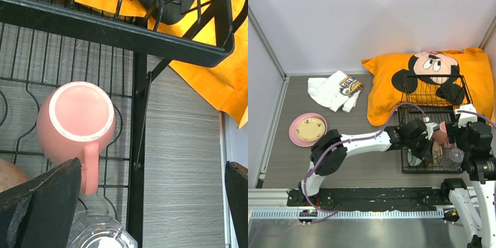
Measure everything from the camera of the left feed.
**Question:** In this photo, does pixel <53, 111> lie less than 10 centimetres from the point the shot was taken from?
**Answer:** No

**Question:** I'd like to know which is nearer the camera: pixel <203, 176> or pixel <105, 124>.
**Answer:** Pixel <105, 124>

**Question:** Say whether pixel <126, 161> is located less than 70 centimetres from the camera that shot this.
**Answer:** Yes

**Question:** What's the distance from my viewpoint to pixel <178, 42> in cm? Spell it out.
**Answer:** Fifteen centimetres

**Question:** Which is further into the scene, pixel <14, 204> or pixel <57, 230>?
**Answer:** Pixel <57, 230>

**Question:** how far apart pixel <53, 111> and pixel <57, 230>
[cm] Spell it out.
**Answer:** Fourteen centimetres

